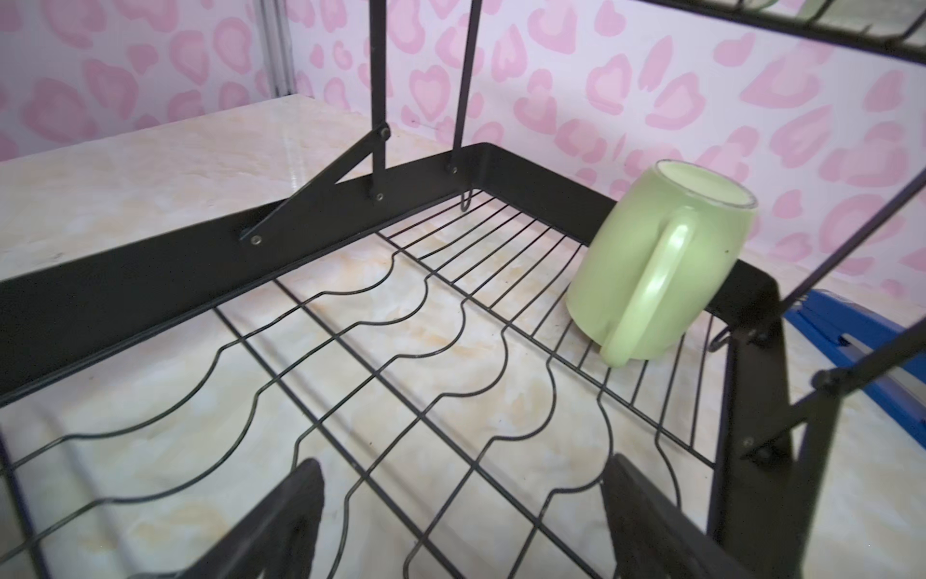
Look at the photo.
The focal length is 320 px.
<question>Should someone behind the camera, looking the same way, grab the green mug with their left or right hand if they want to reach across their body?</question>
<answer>left</answer>
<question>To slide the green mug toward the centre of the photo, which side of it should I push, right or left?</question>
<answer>right</answer>
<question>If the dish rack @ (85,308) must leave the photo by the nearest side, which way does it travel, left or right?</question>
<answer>left</answer>
